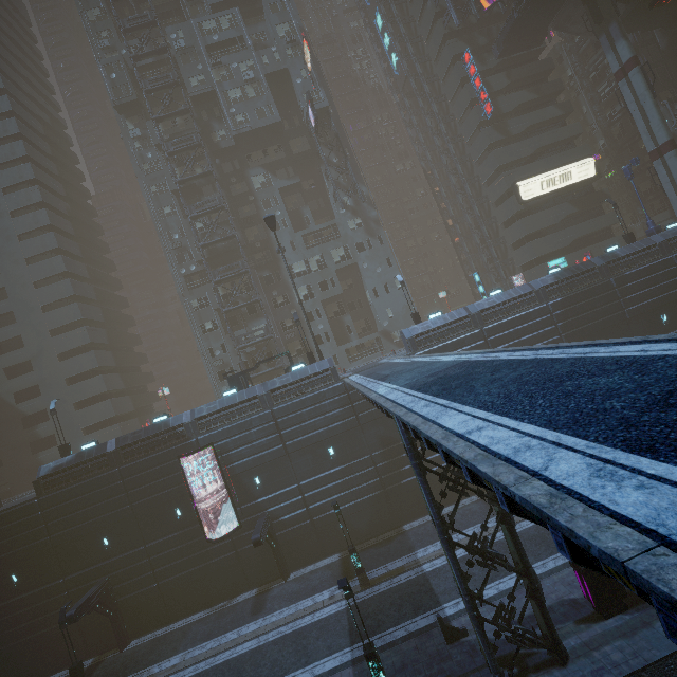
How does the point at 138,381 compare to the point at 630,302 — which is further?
the point at 138,381

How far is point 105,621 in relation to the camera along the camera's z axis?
24516 millimetres

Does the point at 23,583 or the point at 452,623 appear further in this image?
the point at 23,583

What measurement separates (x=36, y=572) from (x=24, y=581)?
3.07 feet

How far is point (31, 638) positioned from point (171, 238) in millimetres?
37474

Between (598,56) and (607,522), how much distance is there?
222 ft

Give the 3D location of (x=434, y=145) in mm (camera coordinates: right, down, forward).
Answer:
(14600, -29442, 51625)

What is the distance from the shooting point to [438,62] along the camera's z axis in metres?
44.9

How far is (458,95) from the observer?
4422 centimetres

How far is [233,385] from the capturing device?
28.7 m

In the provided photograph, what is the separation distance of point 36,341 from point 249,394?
3069 centimetres

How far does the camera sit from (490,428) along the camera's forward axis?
5051 mm

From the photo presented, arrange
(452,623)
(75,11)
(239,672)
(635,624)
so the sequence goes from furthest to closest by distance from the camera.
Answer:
(75,11)
(239,672)
(452,623)
(635,624)

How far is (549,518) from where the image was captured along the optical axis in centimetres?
274

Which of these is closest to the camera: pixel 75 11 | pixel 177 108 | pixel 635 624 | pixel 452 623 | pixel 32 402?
pixel 635 624

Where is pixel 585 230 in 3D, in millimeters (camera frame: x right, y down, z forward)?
(29963, -13153, 41062)

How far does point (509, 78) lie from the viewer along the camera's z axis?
4197 cm

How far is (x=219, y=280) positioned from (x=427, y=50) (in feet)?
139

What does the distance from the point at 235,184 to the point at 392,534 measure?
135 feet

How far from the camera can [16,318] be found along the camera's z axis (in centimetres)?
3909

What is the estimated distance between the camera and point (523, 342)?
90.4 ft

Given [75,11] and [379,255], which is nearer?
[379,255]

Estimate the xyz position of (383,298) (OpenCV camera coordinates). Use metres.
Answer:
(5.54, -4.89, 41.75)
